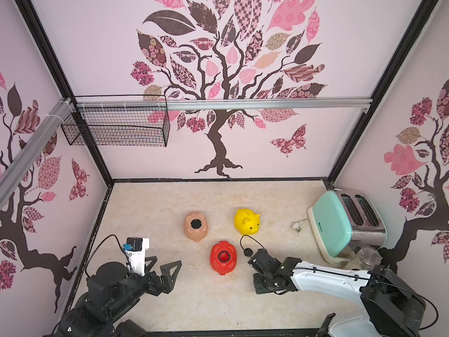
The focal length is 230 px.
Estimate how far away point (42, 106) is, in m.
0.762
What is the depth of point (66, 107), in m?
0.857
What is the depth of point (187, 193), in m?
1.180
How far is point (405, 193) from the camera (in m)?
0.820
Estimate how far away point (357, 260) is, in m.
0.814
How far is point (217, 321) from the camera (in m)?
0.803
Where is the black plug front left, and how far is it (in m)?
(196, 223), 0.951 m
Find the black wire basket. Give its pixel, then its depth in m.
(142, 128), 0.827 m
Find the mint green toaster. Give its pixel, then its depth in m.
(344, 223), 0.851 m
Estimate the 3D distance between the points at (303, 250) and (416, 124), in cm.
58.2
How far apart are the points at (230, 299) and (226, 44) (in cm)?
89.7
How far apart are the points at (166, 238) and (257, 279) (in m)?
0.425
